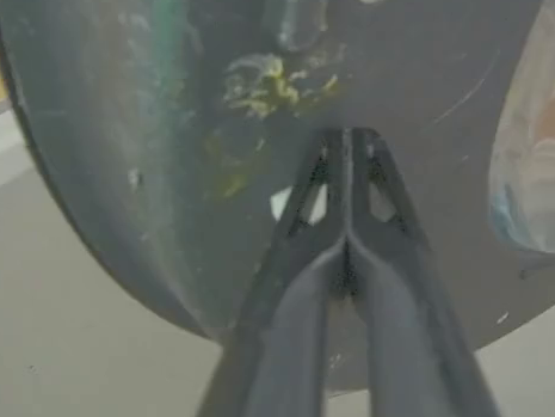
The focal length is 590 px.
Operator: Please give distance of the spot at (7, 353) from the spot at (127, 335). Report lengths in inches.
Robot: 4.6
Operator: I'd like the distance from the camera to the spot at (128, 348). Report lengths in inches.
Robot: 25.6
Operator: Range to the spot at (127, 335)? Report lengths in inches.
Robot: 25.9
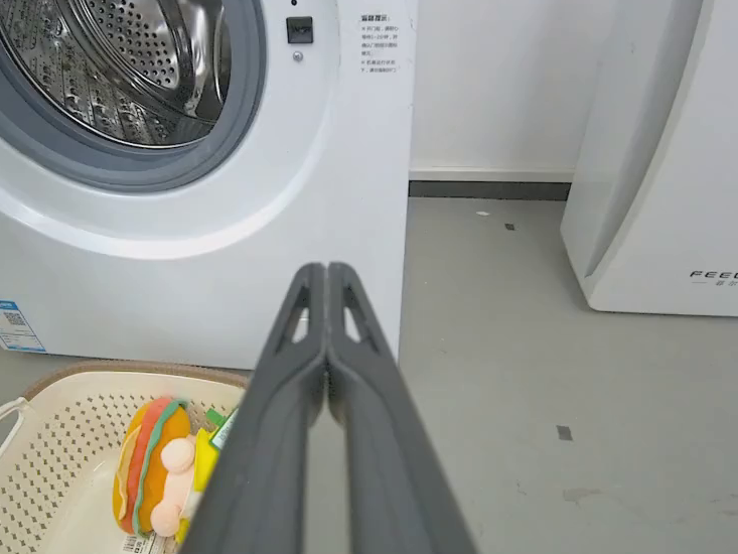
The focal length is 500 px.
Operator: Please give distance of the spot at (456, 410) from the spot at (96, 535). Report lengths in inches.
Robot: 18.5
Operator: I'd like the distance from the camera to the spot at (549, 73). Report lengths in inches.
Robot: 35.2
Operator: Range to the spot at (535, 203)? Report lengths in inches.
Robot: 42.2
